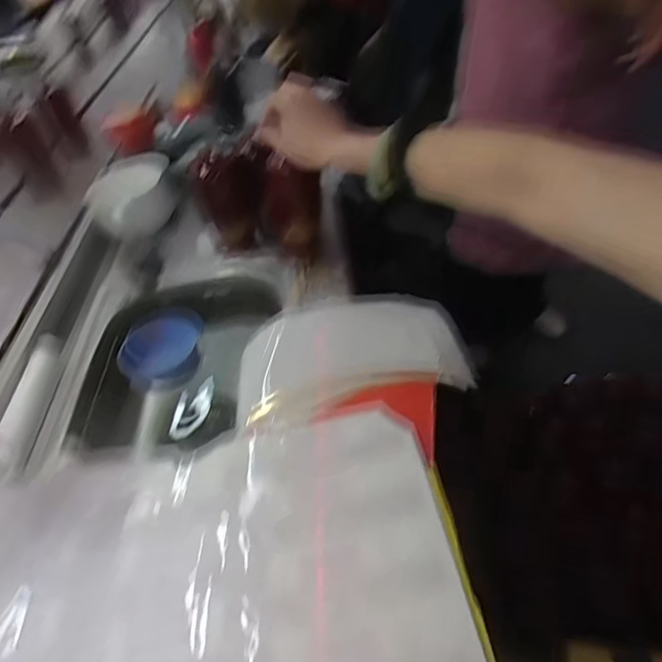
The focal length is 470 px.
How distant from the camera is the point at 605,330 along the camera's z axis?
1.46m

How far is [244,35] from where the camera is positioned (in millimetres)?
1545

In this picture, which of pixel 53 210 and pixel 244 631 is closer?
pixel 244 631

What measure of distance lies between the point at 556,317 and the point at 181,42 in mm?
1469

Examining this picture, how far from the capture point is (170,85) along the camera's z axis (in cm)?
129.7

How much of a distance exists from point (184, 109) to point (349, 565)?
1.10 meters

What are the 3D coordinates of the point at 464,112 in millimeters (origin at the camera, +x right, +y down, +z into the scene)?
(345, -566, 1211)

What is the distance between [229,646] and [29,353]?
0.46 meters

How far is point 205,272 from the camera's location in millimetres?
803

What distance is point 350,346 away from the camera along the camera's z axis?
1.977 feet

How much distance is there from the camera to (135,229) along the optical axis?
0.88 metres

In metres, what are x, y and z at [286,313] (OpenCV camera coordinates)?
(-0.063, -0.024, 0.661)

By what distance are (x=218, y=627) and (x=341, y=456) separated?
18.9cm

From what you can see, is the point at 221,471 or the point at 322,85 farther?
the point at 322,85

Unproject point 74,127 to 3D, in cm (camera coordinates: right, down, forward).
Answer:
(-65.1, -51.6, 118.8)

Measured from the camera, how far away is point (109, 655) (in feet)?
1.31

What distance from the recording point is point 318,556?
1.395 feet

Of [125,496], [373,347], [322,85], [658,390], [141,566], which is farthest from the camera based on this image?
[322,85]

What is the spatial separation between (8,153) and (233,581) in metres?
1.00

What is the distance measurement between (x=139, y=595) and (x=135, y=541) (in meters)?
0.05

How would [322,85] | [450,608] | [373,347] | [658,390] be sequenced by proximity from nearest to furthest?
[450,608]
[373,347]
[658,390]
[322,85]

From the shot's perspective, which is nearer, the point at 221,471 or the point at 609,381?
the point at 221,471

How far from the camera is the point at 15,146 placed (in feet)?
3.18
